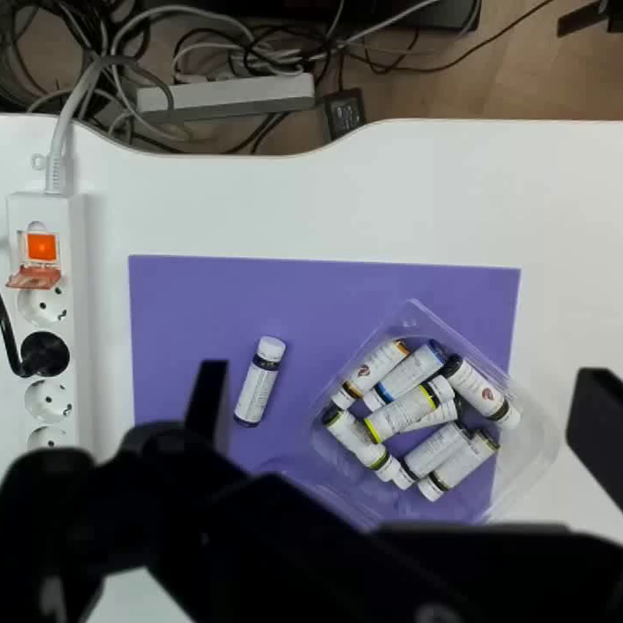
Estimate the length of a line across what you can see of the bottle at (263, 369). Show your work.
Actual size ≈ 8.1 cm
Endpoints: (244, 426), (274, 337)
Size in pixels = √((274 - 244)² + (426 - 337)²) = 94 px
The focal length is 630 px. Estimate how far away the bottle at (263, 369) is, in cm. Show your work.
Distance from the camera = focal length × actual size / size in pixels = 630 × 8.1 / 94 = 54.3 cm
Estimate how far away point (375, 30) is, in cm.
136.8
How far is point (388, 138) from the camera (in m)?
0.498
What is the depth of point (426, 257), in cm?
52.4
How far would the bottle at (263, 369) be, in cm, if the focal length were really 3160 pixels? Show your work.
Distance from the camera = focal length × actual size / size in pixels = 3160 × 8.1 / 94 = 272.3 cm
